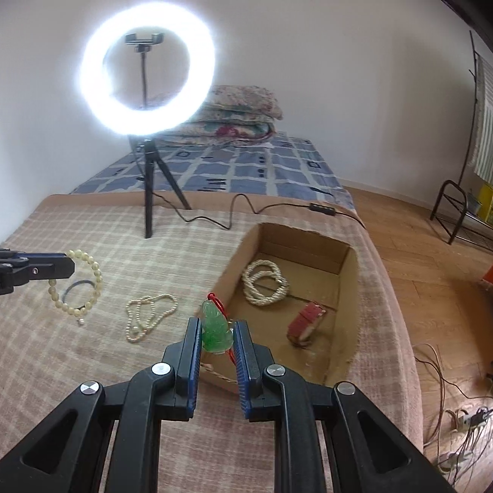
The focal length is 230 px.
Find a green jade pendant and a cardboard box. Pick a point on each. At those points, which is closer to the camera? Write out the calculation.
Green jade pendant: pixel (217, 329), depth ~ 11.8 cm
Cardboard box: pixel (235, 262), depth ~ 32.2 cm
Depths: 11.8 < 32.2
Closer: green jade pendant
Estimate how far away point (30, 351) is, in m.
0.261
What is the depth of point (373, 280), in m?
0.338
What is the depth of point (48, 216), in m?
0.572
